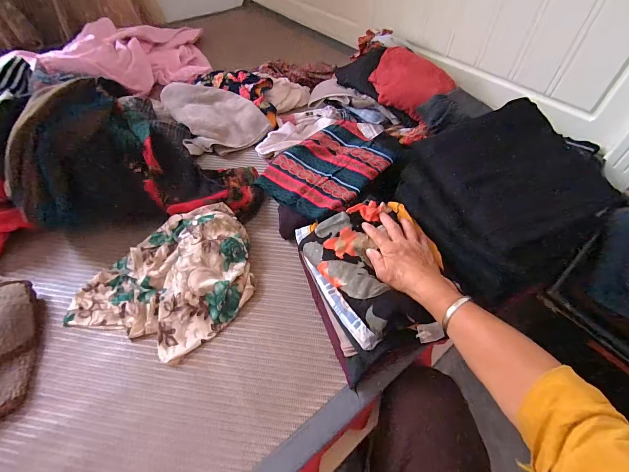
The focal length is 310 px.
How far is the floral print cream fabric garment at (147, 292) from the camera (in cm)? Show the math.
Endpoints: (66, 326), (225, 203)
Real size ≈ 36.6 cm
Size in the image = sqrt((225 - 66)^2 + (326 - 203)^2) = 201 px
Distance from the camera = focal length * real size / size in the image = 310 * 36.6 / 201 = 56.4 cm
